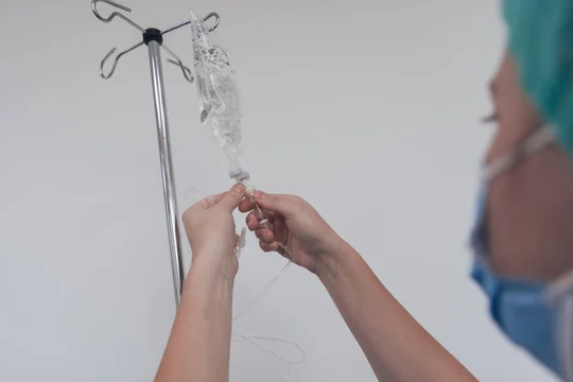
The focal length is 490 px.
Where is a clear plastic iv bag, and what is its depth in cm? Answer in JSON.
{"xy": [219, 96], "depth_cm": 71.2}
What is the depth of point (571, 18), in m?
0.353
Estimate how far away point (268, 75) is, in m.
1.065
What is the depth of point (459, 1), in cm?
102.3
